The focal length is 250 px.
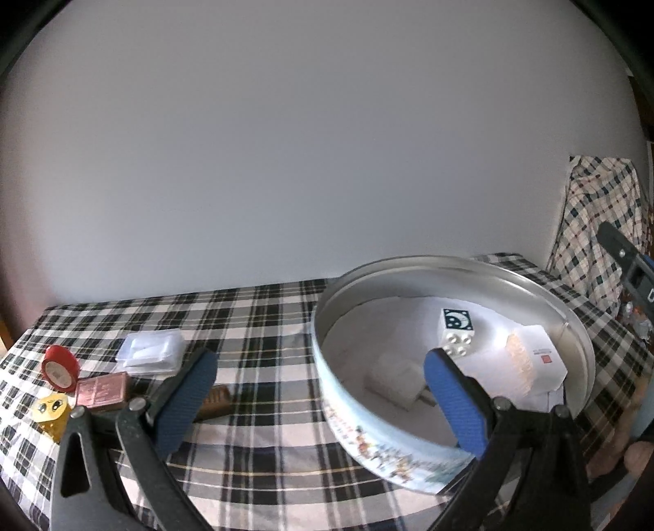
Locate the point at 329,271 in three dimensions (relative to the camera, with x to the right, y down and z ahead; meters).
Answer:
(0.015, -0.013, 0.407)

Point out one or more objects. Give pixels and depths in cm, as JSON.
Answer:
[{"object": "tabletop", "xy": [262, 445], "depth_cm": 15.3}, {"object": "round tin", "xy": [356, 433], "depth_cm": 12.6}]

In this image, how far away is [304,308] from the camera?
33.0 cm

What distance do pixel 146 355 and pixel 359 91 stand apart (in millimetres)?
440

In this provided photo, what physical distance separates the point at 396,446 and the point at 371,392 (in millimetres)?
87

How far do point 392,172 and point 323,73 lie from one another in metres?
0.19

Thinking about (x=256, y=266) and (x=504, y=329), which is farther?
(x=256, y=266)

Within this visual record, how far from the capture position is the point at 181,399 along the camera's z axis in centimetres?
7.0

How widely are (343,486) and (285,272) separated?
318 mm

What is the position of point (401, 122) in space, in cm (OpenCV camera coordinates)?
(12.5, -24.3, 31.6)

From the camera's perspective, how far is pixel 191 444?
14.6 cm

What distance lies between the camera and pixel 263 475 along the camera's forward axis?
129 mm

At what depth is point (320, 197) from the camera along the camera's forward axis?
355mm

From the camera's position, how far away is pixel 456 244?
1.395 ft

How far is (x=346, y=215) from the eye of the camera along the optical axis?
14.64 inches

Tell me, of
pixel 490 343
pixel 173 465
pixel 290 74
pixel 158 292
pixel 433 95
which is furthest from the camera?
pixel 158 292

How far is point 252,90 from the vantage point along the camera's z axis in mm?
271

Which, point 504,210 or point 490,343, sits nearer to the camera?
point 490,343
